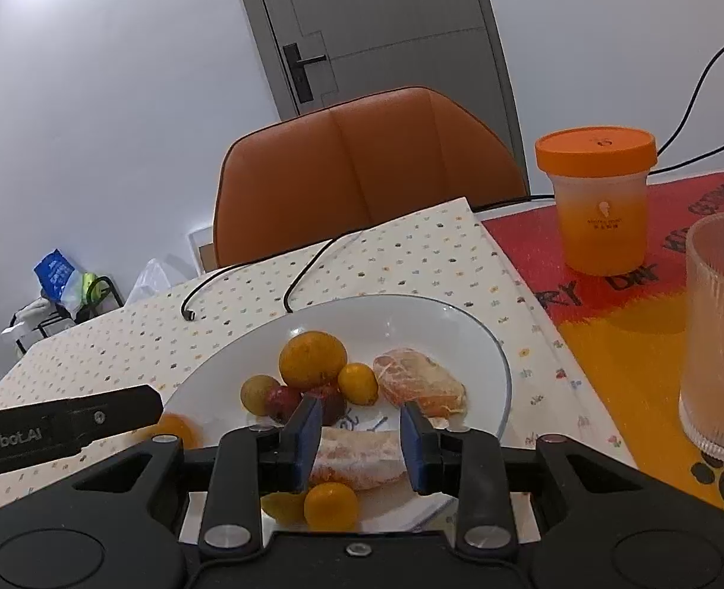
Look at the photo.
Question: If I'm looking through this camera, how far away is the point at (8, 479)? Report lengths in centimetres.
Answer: roughly 28.3 centimetres

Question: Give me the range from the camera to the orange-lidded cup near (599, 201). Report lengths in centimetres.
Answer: roughly 29.3 centimetres

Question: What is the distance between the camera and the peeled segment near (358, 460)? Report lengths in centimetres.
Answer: roughly 19.8 centimetres

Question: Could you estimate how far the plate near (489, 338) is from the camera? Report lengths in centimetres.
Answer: roughly 23.3 centimetres

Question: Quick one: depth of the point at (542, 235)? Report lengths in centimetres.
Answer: roughly 41.7 centimetres

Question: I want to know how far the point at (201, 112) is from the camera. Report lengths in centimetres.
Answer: roughly 155.0 centimetres

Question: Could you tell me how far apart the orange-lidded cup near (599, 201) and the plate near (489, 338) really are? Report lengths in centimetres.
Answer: roughly 15.5 centimetres

